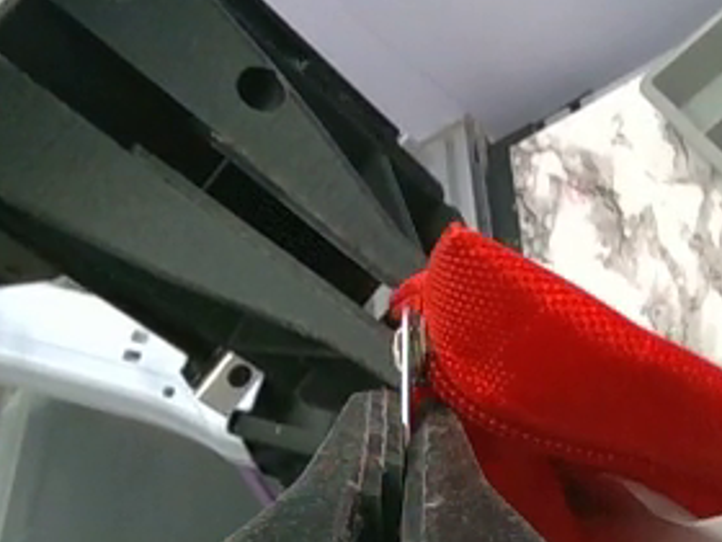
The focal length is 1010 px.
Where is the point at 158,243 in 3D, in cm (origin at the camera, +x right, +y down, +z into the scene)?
(-3.6, -0.5, 18.5)

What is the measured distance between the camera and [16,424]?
3.211ft

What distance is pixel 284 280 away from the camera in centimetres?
18.3

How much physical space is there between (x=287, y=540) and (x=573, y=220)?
1.852 ft

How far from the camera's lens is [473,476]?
105 millimetres

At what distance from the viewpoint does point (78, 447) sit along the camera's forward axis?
2.908 feet

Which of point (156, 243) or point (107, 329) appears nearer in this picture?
point (156, 243)

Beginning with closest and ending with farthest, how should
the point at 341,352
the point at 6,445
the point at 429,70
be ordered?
the point at 341,352, the point at 429,70, the point at 6,445

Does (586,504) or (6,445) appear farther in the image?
(6,445)

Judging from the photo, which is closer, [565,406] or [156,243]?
[565,406]

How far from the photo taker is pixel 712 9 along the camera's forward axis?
0.67 metres

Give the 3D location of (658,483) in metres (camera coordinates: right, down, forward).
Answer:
(0.044, 0.031, 0.144)

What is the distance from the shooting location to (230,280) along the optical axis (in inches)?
7.24

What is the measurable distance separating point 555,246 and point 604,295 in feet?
0.20

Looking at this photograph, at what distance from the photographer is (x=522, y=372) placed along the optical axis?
0.13 metres

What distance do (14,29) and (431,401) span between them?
0.11 meters

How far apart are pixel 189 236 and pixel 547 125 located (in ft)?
1.88

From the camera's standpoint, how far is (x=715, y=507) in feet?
0.48

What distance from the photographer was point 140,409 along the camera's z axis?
0.51 m

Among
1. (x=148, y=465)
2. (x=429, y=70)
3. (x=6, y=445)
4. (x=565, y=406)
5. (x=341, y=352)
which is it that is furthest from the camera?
(x=6, y=445)

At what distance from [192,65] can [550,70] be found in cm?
56.6

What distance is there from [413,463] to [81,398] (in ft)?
1.46

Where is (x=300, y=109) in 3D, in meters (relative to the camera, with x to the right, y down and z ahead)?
(-0.011, -0.030, 0.188)
